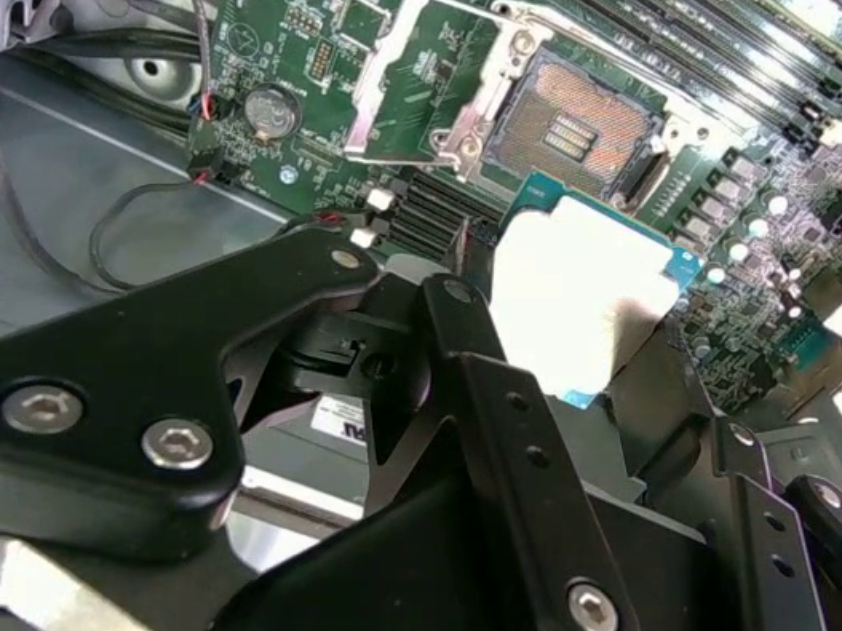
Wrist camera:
- Planning a pinch grasp on the coin battery at (267, 114): how wide is it? Measure in m.
- That'd be about 0.022 m.
- depth check: the coin battery at (267, 114) vs the cpu cover at (379, 64), which is farther
- I'd go with the coin battery.
